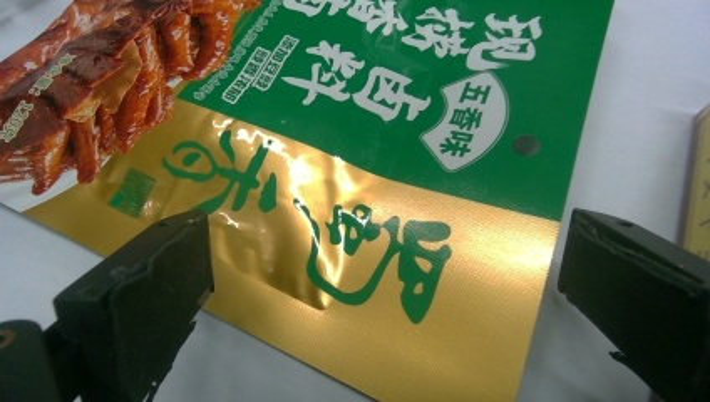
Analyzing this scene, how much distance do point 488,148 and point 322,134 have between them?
53 millimetres

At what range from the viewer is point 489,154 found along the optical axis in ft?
0.363

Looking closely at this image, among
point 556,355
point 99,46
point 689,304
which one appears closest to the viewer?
point 689,304

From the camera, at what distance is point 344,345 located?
3.79 inches

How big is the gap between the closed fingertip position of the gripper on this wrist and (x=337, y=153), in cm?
2.9

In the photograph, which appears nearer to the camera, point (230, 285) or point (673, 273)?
point (673, 273)

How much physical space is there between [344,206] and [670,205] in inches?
3.86

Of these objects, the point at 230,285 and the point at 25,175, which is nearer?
the point at 230,285

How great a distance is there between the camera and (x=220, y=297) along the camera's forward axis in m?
0.106

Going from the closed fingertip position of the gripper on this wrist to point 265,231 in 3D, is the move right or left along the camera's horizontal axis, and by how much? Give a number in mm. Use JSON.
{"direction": "left", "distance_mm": 36}

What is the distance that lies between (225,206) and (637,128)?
139mm

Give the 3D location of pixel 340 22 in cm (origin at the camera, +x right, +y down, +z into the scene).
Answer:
(-0.5, -7.1, 14.3)

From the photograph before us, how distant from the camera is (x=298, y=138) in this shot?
122mm

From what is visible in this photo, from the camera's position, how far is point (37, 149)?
133mm

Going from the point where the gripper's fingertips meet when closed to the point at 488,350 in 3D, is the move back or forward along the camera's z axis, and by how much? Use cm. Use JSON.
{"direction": "back", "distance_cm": 2.3}

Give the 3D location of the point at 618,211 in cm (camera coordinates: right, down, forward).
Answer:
(8.0, 0.3, 10.9)

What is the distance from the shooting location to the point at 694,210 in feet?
0.340

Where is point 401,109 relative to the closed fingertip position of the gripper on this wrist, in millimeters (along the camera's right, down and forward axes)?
(7, -40, 11)

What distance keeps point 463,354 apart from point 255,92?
4.22 inches

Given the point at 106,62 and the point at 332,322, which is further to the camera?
the point at 106,62

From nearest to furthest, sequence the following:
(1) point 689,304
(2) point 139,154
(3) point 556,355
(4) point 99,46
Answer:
(1) point 689,304
(3) point 556,355
(2) point 139,154
(4) point 99,46

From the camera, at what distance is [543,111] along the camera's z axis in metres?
0.114

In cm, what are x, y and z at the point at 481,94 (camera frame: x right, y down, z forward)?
(4.3, -3.6, 12.1)

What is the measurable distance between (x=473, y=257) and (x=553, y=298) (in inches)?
0.99

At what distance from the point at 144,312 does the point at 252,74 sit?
9.7 cm

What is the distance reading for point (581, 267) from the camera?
3.10 inches

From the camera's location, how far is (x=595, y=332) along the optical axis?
3.75 inches
